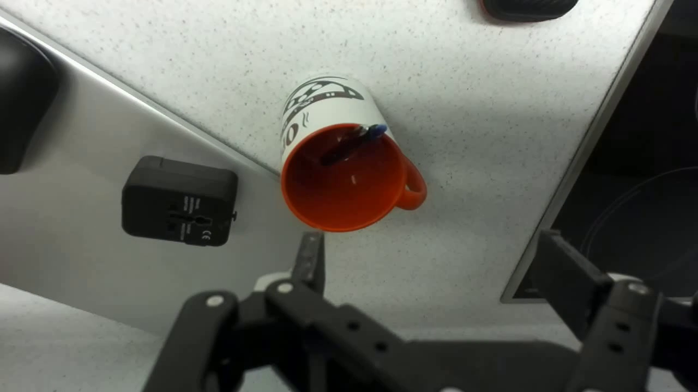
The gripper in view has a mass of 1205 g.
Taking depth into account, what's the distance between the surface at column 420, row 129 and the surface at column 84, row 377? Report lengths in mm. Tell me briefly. Around 486 mm.
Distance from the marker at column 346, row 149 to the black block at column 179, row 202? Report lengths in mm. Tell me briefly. Around 127 mm, point to point.
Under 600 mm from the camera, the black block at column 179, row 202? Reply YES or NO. YES
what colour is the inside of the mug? Orange-red
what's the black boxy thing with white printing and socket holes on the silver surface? It looks like a travel plug adapter.
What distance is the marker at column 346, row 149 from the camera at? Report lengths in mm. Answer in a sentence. It's about 265 mm away.
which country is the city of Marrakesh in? Morocco
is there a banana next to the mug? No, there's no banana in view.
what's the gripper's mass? 1205 g
